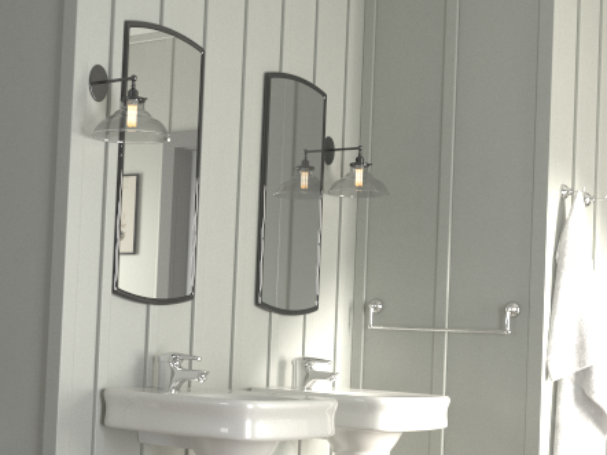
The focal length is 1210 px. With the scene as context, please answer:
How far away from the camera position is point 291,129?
14.9 feet

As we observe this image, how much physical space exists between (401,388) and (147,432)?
4.62 feet

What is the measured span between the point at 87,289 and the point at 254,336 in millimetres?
938

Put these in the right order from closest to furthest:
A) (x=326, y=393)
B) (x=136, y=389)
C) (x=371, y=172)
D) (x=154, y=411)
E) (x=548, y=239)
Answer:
(x=154, y=411), (x=136, y=389), (x=326, y=393), (x=548, y=239), (x=371, y=172)

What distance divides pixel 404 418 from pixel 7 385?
134 centimetres

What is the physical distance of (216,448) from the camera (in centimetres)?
350

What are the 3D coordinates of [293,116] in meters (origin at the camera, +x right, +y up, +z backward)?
(-0.04, 0.41, -4.54)

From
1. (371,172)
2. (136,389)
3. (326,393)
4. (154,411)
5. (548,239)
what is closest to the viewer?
(154,411)

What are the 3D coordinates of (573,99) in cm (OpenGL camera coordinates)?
(100, 48, -489)

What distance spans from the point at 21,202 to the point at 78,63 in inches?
17.6

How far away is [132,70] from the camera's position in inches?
147

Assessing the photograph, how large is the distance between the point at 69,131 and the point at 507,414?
2051mm

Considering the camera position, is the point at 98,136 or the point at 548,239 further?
the point at 548,239

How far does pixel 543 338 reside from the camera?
4577mm

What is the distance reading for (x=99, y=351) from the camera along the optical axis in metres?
3.57

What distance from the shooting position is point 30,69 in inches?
142

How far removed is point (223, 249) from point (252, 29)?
786 mm

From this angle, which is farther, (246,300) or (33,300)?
(246,300)

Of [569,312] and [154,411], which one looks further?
[569,312]

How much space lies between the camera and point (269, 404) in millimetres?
3362

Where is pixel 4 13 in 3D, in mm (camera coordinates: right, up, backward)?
(-913, 664, -3681)

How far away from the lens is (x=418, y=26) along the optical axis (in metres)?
4.96

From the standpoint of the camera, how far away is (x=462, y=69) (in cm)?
485
